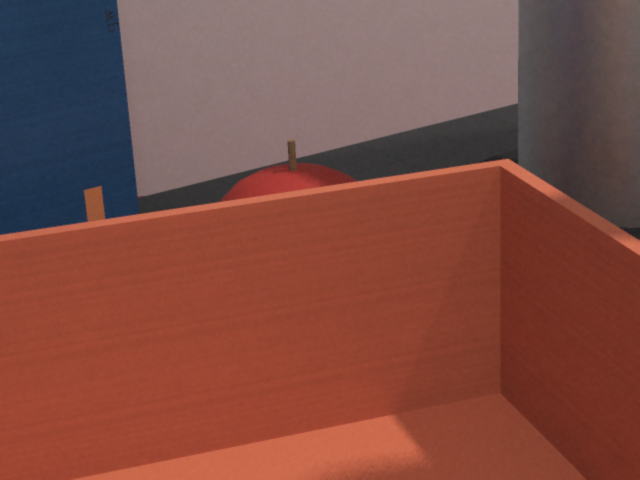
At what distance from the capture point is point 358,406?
0.379 meters

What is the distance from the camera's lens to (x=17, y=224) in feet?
1.175

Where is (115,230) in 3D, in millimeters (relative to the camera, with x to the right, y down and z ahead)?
(-53, -2, 338)

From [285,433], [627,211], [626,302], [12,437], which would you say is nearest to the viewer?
[626,302]

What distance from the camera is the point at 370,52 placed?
3158 millimetres

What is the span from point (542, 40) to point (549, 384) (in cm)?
12.5

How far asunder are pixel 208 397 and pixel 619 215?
154 millimetres

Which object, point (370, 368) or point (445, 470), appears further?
point (370, 368)

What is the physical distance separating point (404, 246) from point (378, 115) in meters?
2.868

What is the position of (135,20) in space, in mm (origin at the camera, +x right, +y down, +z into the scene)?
(-445, -529, 3134)

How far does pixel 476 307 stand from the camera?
0.380 m

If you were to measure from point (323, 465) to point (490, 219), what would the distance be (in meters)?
0.084

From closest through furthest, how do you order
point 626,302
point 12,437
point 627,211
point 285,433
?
point 626,302, point 12,437, point 285,433, point 627,211

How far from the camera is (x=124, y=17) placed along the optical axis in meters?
3.132

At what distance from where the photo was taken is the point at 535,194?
1.142 feet

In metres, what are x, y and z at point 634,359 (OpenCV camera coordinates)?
(0.075, 0.028, 0.310)

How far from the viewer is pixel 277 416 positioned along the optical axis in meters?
0.372

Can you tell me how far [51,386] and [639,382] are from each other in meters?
0.153

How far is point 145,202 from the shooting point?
0.585 m

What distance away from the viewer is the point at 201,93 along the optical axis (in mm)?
3198

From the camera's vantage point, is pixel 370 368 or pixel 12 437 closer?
pixel 12 437

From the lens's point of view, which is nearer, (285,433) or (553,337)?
(553,337)

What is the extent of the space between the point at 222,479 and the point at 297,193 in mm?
81
